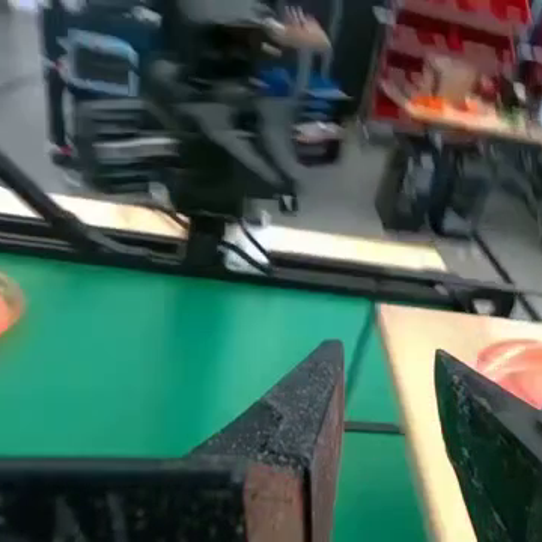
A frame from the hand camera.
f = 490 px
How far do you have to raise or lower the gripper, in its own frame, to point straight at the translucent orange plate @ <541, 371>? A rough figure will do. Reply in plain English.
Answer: The translucent orange plate @ <541, 371> is 0.14 m down.
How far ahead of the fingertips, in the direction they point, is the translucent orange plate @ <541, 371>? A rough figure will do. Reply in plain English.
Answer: Close to 0.22 m.
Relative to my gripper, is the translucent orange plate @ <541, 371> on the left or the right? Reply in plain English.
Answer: Right, no doubt.
